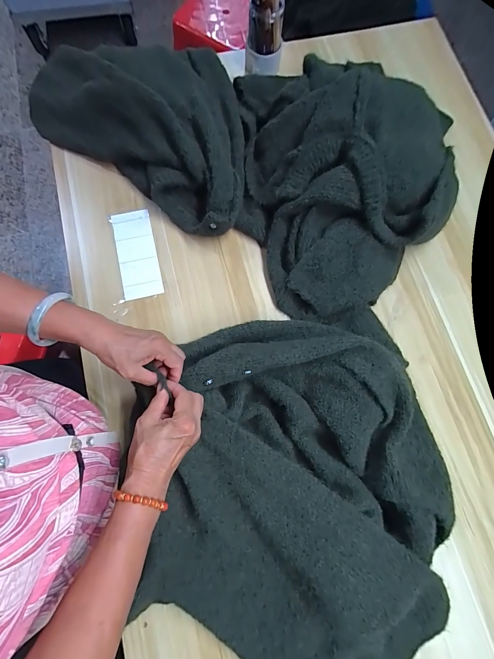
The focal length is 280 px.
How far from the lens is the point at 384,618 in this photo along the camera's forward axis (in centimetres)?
37.8

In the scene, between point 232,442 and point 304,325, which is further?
point 304,325

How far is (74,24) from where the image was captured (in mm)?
1448

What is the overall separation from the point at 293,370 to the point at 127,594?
0.328 meters

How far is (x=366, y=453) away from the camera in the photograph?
0.445 metres

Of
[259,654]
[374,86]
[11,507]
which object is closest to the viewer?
[11,507]

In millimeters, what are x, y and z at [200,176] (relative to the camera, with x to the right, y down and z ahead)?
(-88, -289, 523)

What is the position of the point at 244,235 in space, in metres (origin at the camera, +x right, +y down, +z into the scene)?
(-0.006, -0.192, 0.565)

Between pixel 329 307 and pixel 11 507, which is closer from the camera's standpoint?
pixel 11 507

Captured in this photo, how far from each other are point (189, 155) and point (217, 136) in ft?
0.218

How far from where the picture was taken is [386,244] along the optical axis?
500 mm

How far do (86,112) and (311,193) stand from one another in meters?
0.487

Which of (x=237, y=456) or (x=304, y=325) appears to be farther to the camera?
(x=304, y=325)

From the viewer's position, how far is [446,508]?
0.414 metres

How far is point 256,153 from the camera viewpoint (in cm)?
56.2

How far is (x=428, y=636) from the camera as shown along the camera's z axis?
0.424m

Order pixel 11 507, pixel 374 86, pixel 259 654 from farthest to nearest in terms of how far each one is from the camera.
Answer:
1. pixel 374 86
2. pixel 259 654
3. pixel 11 507

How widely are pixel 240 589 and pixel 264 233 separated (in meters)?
0.599

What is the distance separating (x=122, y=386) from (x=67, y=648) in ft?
1.059

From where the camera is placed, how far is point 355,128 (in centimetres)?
47.0

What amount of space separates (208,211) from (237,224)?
0.076m

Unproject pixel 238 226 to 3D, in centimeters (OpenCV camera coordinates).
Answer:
(-1.7, -21.0, 56.1)

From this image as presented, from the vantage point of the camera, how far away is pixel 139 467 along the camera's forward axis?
305mm
